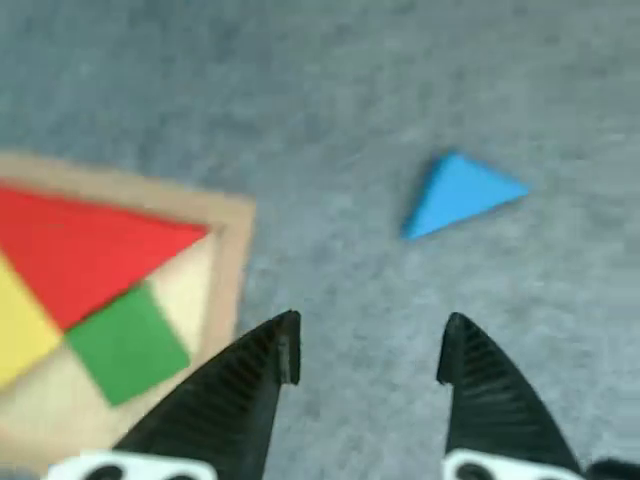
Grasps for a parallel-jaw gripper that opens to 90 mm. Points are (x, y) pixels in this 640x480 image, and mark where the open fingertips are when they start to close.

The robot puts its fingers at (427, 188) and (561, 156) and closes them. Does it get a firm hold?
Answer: No

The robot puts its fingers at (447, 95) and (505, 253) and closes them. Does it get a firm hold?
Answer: Yes

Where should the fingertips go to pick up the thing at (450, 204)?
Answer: [[450, 102], [466, 269]]

